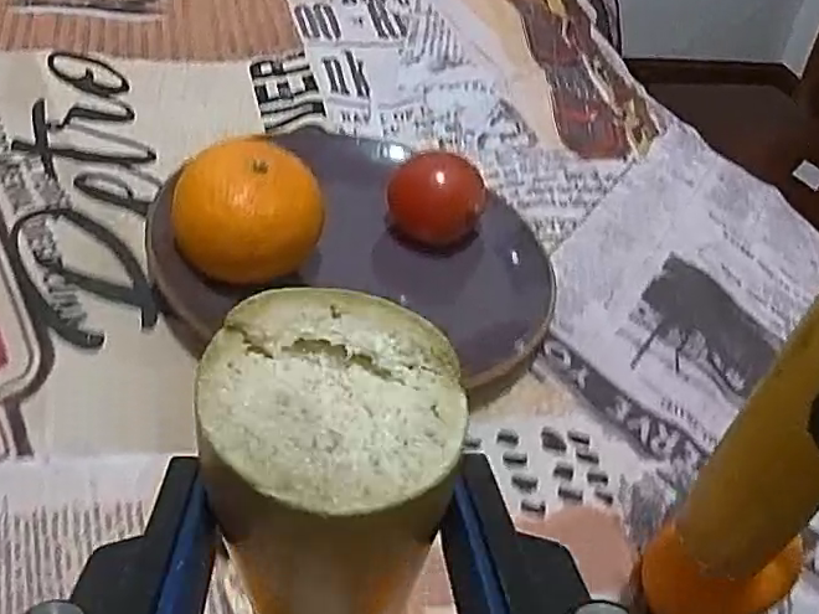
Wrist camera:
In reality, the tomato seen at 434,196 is 50 mm wide.
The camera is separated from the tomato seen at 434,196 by 367 mm.
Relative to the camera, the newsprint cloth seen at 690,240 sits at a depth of 421 mm.
